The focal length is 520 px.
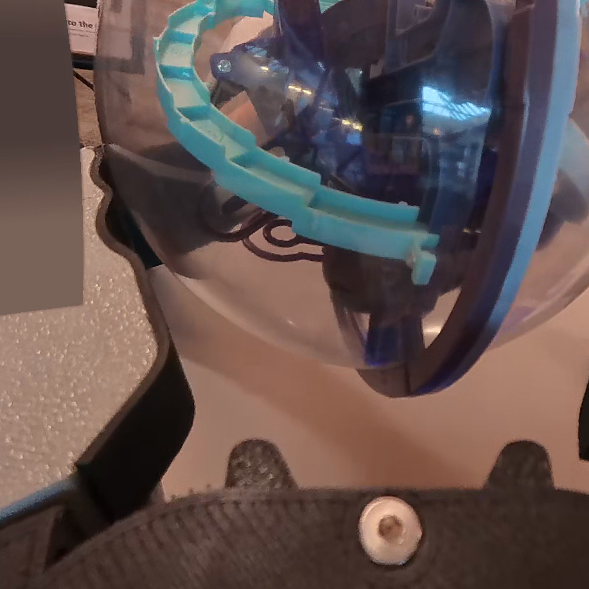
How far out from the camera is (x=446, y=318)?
9.6 cm

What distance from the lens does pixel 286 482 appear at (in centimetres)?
6.5

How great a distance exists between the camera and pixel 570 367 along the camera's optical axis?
0.534 meters

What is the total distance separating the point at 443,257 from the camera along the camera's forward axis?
0.295ft

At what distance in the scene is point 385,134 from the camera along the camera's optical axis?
0.286 feet

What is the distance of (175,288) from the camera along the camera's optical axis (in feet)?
1.782

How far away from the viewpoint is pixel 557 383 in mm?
515

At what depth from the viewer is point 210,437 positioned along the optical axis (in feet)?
1.408

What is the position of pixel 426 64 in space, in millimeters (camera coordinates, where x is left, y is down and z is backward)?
(-23, -40, -81)

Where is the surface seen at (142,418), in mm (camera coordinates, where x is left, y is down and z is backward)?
(18, 14, -74)

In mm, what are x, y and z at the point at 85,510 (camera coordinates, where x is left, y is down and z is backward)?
(22, 22, -70)

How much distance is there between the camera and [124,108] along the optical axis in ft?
0.369
